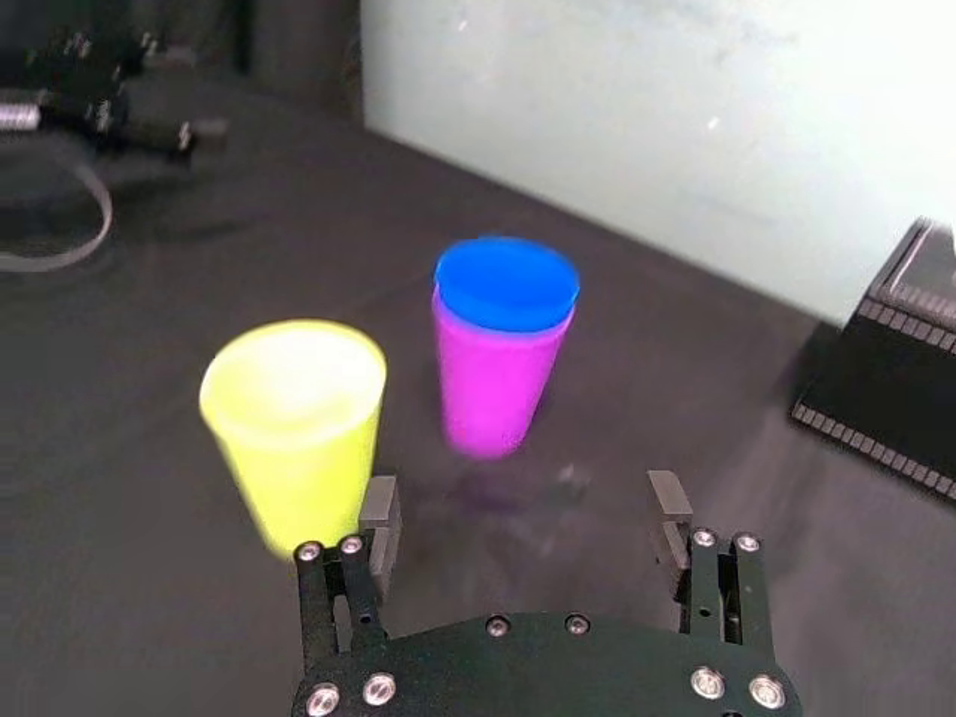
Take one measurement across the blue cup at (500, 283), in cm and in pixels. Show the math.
Physical size ≈ 6.2 cm
Opposite edges: (435, 275), (579, 293)
Size in pixels = √((579 − 435)² + (293 − 275)²) = 145 px
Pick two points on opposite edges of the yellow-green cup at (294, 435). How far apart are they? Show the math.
Physical size ≈ 5.8 cm
Opposite edges: (231, 467), (381, 393)
Size in pixels = √((381 − 231)² + (467 − 393)²) = 167 px
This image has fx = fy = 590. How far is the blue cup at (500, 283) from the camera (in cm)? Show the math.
Depth = focal length × physical size ÷ size in pixels = 590 × 6.2 ÷ 145 = 25.2 cm
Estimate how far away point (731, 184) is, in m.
0.695
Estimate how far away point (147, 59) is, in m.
0.394
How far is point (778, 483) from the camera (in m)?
0.309
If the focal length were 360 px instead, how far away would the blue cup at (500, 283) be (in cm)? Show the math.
Depth = focal length × physical size ÷ size in pixels = 360 × 6.2 ÷ 145 = 15.4 cm
